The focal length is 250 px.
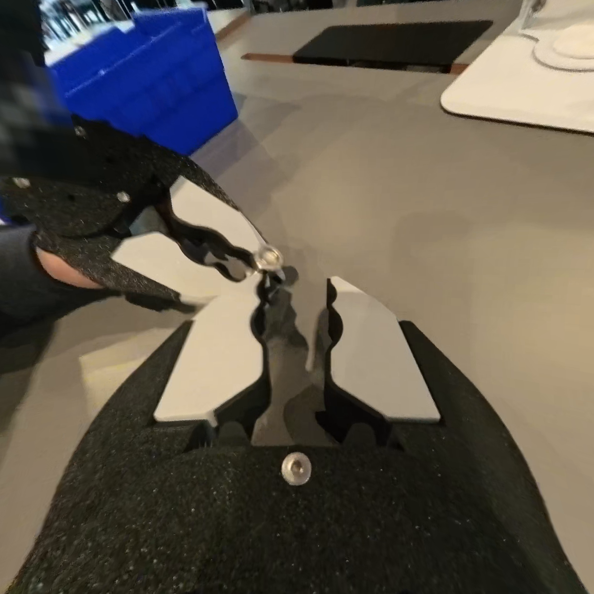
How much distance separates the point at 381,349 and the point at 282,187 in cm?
21.1

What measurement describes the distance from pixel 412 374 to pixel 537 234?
6.25 inches

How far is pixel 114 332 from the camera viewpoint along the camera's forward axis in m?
0.21

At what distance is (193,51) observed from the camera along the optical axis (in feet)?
0.87

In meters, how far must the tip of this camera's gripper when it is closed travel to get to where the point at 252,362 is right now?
0.07

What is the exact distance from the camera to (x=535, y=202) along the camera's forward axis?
0.17 metres

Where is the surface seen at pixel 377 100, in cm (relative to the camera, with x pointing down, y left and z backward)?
(-21.8, -9.0, -27.6)

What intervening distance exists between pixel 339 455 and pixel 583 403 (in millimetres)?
140

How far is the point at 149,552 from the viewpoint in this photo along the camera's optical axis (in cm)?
3.9

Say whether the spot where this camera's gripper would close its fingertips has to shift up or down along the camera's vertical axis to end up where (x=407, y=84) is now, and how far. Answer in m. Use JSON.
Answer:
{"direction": "up", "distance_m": 0.225}

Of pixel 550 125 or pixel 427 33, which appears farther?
pixel 427 33

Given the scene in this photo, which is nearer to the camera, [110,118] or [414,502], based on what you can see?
[414,502]

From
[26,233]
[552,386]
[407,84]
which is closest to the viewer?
[552,386]

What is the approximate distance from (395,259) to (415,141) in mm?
133

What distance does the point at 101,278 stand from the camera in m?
0.13

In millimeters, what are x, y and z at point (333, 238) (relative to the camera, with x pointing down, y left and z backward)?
(-47, -29, -200)

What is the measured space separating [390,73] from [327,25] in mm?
242

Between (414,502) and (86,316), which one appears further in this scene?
(86,316)

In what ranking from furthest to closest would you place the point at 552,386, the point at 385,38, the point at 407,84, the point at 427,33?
1. the point at 385,38
2. the point at 427,33
3. the point at 407,84
4. the point at 552,386

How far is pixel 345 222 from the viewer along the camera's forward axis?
20.4 cm

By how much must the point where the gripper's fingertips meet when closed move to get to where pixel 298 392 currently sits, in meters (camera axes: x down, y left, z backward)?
(0.068, -0.001, -0.007)

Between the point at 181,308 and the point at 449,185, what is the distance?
0.771 ft

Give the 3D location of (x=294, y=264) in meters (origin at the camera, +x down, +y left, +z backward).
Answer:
(-0.025, 0.002, -0.197)

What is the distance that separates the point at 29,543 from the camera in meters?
0.15

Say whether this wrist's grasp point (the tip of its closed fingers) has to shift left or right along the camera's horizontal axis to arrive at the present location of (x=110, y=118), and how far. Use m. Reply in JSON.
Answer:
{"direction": "left", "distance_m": 0.187}

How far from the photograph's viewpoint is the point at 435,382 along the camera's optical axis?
0.229 feet

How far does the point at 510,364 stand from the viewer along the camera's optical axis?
5.08 inches
